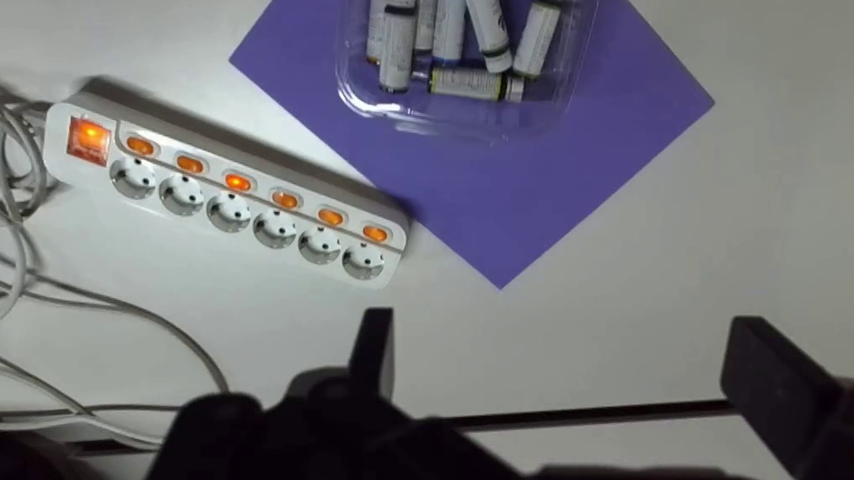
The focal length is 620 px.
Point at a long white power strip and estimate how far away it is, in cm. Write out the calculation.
Position in the image: (130, 157)
Endpoints: (45, 127), (402, 251)
Size in pixels = √((402 − 45)² + (251 − 127)²) = 378 px
Real size ≈ 31.1 cm
Distance from the camera = focal length × real size ÷ size in pixels = 620 × 31.1 ÷ 378 = 51.0 cm
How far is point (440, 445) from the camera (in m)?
0.09
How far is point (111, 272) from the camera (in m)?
0.62
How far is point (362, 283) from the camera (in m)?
0.59
